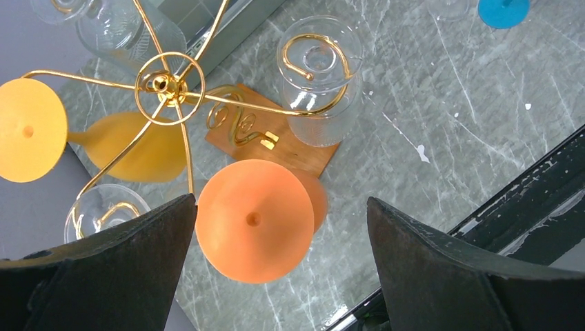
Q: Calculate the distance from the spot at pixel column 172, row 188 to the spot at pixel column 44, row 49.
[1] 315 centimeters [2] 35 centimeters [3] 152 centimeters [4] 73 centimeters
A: [2]
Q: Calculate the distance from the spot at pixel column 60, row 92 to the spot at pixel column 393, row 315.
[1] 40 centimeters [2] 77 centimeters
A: [2]
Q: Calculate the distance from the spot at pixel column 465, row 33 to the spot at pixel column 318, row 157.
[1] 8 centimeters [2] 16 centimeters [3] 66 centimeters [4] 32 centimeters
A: [4]
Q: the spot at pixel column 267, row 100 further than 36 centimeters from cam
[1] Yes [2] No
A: [1]
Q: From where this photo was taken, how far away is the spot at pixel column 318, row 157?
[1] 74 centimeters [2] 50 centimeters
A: [2]
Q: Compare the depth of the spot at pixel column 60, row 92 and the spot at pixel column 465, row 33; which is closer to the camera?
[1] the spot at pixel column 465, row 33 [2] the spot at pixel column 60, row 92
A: [1]
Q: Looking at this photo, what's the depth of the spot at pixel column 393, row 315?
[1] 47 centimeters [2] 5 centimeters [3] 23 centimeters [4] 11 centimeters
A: [4]
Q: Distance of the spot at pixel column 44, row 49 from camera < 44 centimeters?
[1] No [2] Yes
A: [1]
